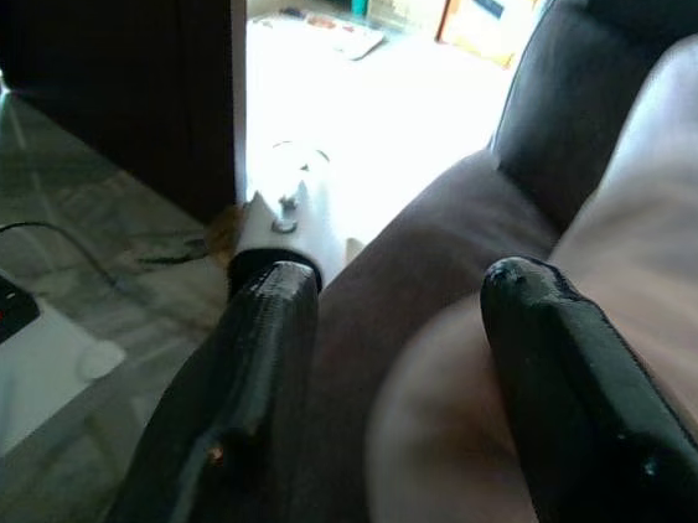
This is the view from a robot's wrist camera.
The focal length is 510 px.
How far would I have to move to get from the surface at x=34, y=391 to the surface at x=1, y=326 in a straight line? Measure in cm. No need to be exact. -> It comes to 9 cm.
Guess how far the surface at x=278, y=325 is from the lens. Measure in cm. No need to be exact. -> Close to 7 cm.
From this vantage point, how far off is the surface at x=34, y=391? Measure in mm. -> Around 553 mm.
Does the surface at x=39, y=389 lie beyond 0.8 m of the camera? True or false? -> False
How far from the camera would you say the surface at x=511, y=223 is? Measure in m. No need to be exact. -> The camera is 0.50 m from the surface at x=511, y=223.
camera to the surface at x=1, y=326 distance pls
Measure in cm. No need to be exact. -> 58 cm, roughly.
